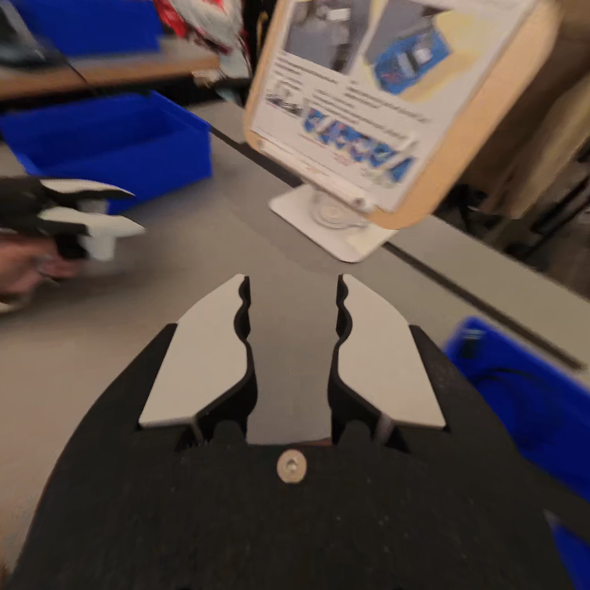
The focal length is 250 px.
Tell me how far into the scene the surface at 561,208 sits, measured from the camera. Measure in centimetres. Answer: approximately 175.1 cm
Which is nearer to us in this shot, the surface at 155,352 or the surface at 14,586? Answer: the surface at 14,586
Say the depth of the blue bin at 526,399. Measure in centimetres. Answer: approximately 26.2 cm
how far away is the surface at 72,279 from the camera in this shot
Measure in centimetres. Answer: approximately 36.6 cm
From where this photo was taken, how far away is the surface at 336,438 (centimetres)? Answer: approximately 26.9 cm
